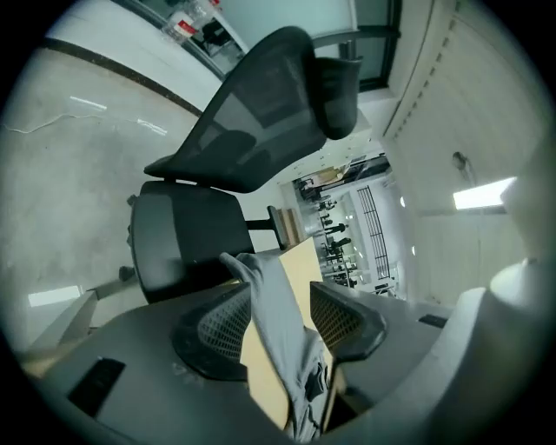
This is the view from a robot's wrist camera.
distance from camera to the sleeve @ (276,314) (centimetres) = 20.4
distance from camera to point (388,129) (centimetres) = 182.7
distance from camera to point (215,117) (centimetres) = 23.6
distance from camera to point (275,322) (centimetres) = 19.3
